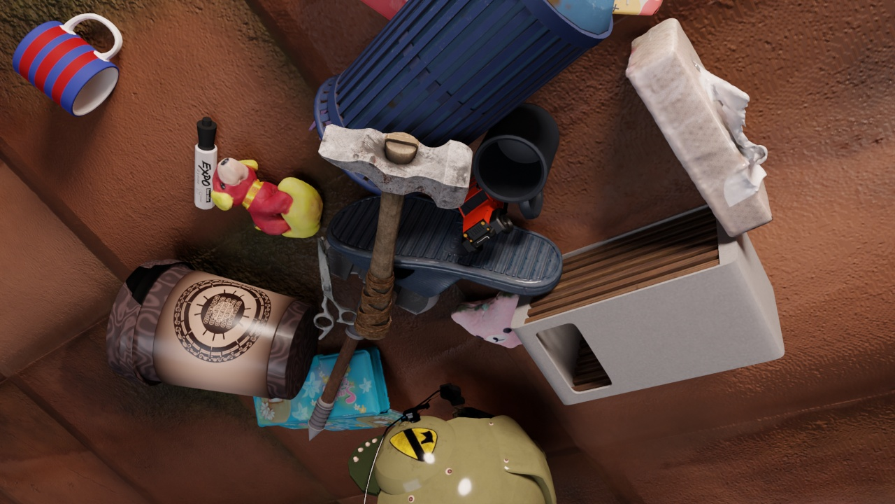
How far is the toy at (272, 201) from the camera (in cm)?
77.4
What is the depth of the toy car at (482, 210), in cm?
65.9
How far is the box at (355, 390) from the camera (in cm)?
95.1
